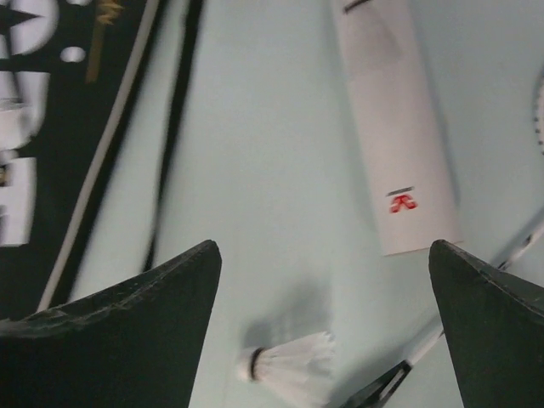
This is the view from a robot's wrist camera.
Scanning the image like a line of Arabic text, which would you come to first, the long white tube at (388, 84) or the white shuttlecock at (290, 367)?
=> the long white tube
In a left-right mirrored copy of this photo, which side shows the long white tube at (388, 84), right or left?
=> left
If the photo were a map with north at the top, would the long white tube at (388, 84) be south of the white shuttlecock at (290, 367)?
=> no
